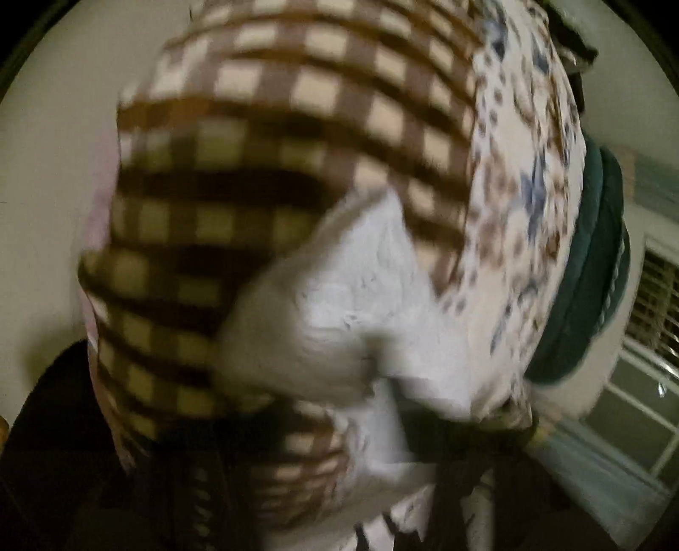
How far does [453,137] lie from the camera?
11.5 cm

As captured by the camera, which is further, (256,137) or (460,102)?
(460,102)

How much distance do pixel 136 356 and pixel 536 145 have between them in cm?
35.3

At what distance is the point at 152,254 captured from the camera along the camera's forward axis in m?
0.077

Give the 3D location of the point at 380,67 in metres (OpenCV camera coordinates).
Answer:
(0.016, -0.097, 0.082)

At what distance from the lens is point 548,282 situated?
41.8 cm

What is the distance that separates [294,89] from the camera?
0.239ft

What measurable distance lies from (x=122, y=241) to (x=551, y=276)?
0.627 meters

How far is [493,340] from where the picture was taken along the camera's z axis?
0.882 ft

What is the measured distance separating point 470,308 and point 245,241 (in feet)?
0.548

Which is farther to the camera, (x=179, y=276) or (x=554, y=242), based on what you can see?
(x=554, y=242)

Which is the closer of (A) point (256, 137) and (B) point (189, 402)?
(A) point (256, 137)

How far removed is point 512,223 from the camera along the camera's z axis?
0.187 m

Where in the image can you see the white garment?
[340, 322]

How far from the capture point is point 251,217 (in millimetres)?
90

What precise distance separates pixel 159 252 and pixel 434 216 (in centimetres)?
12.8

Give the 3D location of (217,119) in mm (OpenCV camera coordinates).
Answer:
(-43, -58, 67)

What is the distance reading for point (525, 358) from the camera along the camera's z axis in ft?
1.923
